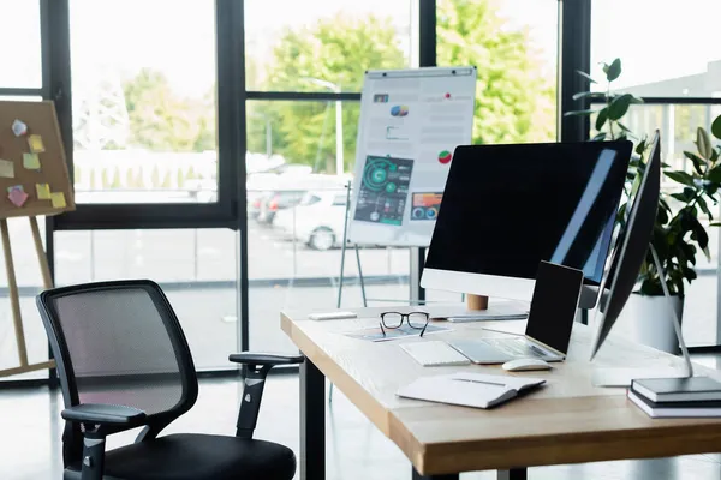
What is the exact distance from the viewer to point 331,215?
543 cm

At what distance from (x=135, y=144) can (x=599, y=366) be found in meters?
3.72

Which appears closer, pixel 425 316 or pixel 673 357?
pixel 673 357

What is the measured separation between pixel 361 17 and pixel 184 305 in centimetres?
204

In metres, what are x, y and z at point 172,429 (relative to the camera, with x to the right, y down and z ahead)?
(-0.89, 0.89, 4.22)

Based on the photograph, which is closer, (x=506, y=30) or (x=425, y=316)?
(x=425, y=316)

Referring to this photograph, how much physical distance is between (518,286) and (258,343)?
3.14 m

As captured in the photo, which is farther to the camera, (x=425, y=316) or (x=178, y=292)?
(x=178, y=292)

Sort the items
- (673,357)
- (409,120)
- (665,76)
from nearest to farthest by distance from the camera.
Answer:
1. (673,357)
2. (409,120)
3. (665,76)

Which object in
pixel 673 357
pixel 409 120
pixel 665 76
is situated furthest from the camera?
pixel 665 76

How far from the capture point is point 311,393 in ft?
8.72

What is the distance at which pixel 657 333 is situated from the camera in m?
5.32

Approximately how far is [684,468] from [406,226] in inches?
72.7

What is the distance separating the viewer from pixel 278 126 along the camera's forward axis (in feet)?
17.5

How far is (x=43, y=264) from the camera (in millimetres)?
4637

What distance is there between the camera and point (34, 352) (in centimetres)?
511

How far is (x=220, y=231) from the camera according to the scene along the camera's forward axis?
17.5 feet

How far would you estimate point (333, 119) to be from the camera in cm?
540

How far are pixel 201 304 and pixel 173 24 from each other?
166cm

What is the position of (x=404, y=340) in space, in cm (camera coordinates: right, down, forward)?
(12, 26, 235)

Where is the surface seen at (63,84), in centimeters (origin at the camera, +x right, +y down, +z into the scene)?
(-166, -87, 498)

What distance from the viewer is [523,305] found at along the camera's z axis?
2.99m

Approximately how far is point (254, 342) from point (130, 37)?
1925 mm
